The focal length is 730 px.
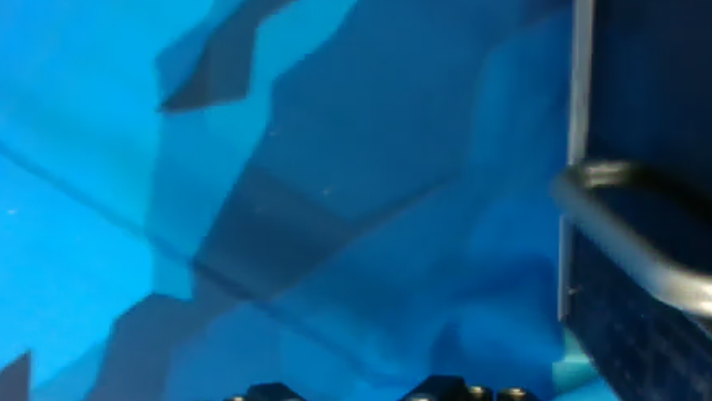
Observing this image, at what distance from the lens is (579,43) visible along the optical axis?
1.370 ft

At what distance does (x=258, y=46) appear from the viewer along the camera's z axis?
42.3cm

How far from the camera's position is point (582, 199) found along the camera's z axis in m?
0.333

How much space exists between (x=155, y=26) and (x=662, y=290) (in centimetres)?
30.2

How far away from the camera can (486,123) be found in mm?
444

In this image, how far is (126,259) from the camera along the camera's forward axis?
45.6 centimetres

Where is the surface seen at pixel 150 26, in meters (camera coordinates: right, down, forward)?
(-0.116, -0.098, 0.417)

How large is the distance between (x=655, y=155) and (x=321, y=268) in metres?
0.214

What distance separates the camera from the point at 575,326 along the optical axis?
0.432 metres

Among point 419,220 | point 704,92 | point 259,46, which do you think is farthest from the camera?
point 419,220

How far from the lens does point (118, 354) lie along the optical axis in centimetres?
47.3

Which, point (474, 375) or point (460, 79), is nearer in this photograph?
point (460, 79)

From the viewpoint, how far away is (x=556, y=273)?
0.474m

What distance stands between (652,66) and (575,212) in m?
0.074

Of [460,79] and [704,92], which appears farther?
[460,79]

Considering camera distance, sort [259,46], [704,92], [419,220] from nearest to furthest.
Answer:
[704,92] < [259,46] < [419,220]

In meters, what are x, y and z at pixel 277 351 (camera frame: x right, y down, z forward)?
(-0.051, 0.098, 0.479)

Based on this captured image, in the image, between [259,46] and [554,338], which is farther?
[554,338]

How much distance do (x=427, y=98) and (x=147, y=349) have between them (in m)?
0.238

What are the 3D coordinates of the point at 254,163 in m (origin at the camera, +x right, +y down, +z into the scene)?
(-0.061, -0.022, 0.443)

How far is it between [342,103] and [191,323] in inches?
6.71

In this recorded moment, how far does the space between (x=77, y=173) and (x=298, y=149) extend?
13.1 cm

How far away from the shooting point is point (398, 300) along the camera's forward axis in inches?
18.64
